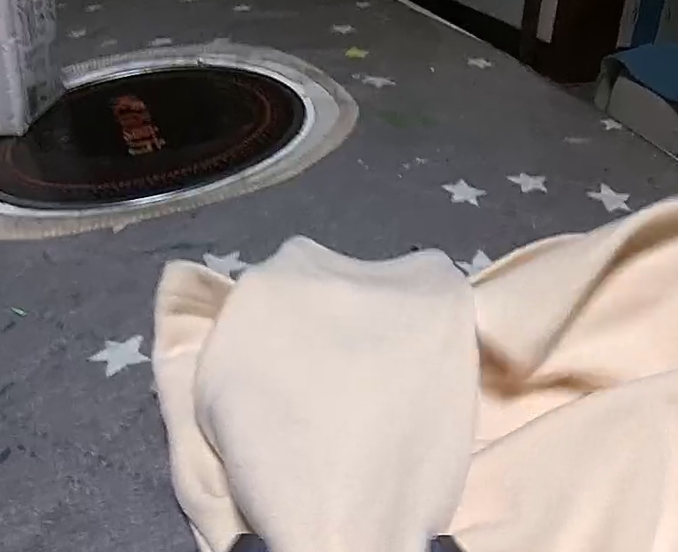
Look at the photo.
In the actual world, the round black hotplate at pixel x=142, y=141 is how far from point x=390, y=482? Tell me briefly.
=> ~32.7 centimetres
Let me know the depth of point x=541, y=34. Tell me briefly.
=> Its depth is about 246.0 centimetres.
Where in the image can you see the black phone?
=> No black phone in view, so I can't say.
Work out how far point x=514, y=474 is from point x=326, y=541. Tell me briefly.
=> They're about 6.3 centimetres apart.
